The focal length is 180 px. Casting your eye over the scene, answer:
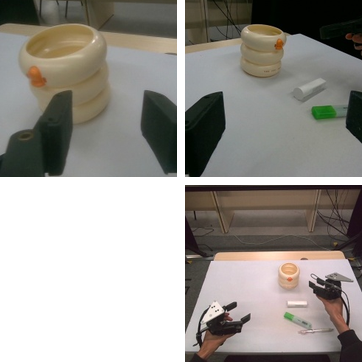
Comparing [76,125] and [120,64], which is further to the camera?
[120,64]

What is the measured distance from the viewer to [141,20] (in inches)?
78.17

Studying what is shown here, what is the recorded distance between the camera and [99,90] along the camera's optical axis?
0.23 m

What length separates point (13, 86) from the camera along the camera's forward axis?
1.055 ft

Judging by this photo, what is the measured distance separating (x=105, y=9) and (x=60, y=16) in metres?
0.68

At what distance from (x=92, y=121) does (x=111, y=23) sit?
1936 mm

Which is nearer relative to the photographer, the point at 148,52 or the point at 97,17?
the point at 148,52

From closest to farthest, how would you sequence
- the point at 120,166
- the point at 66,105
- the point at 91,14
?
the point at 66,105
the point at 120,166
the point at 91,14

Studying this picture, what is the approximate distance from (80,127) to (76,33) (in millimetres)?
123

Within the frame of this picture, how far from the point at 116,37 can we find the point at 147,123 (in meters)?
0.38

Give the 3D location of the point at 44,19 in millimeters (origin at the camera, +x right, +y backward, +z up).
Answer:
(-568, -2372, 882)

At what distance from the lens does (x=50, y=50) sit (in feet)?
0.84

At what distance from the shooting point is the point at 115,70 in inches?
12.44

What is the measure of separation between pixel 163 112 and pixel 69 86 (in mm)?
136

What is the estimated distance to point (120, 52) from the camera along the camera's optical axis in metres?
0.36

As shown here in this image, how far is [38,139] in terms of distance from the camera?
6.8 centimetres

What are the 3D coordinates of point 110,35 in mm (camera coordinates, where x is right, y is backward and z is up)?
(53, -455, 130)

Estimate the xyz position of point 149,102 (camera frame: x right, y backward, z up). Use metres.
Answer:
(0.030, -0.090, -0.007)

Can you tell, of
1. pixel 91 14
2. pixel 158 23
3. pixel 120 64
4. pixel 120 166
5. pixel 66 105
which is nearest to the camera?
pixel 66 105

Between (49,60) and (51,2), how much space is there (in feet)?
9.88

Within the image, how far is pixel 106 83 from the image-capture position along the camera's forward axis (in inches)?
9.67

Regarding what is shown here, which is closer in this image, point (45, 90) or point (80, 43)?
point (45, 90)

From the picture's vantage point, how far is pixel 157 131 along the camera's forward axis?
3.24 inches
